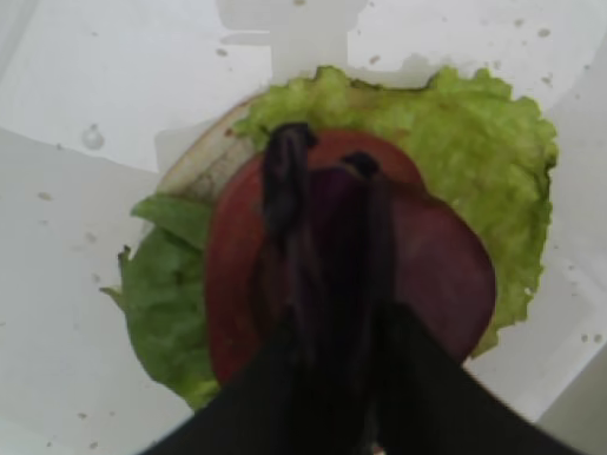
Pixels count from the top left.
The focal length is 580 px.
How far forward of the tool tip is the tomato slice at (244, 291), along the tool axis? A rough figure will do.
0.02 metres
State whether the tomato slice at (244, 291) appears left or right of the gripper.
Left
